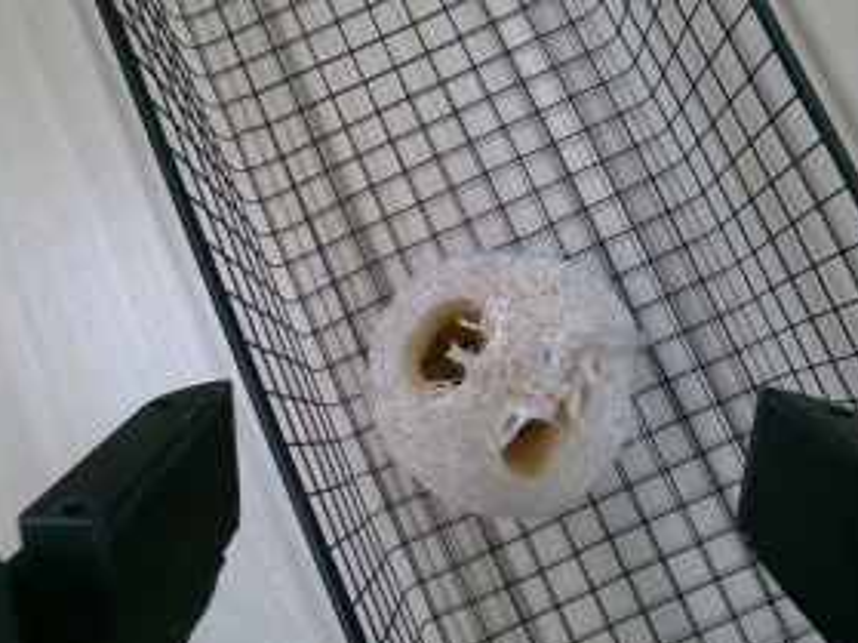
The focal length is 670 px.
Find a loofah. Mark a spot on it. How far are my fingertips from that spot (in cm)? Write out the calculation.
Where the fingertips would meet: at (476, 407), depth ~ 11.2 cm
Loofah: at (496, 404), depth ~ 15.0 cm
Ahead = object depth - fingertip depth = 15.0 - 11.2 = 3.8 cm
Right of the fingertips ~ 0.8 cm
Down from the fingertips ~ 0.2 cm
Total distance = sqrt(ahead**2 + right**2 + down**2) = sqrt(3.8**2 + 0.8**2 + 0.2**2) = 3.9 cm
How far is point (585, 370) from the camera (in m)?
0.143
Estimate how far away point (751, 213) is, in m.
0.227
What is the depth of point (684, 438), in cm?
22.3
